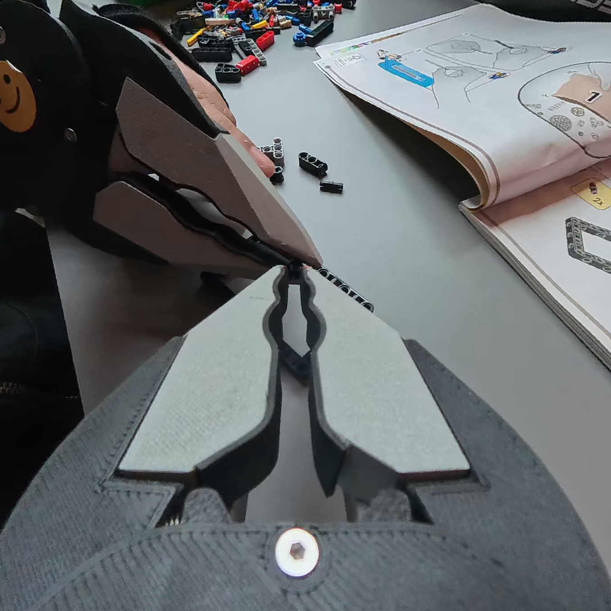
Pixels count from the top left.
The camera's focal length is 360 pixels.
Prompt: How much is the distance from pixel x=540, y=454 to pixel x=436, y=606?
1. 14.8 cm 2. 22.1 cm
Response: 1

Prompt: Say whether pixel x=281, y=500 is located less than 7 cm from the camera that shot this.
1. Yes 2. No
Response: 2

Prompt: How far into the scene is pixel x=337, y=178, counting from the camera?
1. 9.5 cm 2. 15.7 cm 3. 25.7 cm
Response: 3

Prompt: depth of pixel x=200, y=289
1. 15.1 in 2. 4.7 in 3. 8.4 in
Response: 3

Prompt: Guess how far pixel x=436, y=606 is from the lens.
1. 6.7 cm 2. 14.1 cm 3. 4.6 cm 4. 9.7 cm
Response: 3

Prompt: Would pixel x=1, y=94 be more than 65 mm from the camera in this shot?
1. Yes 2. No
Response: 1

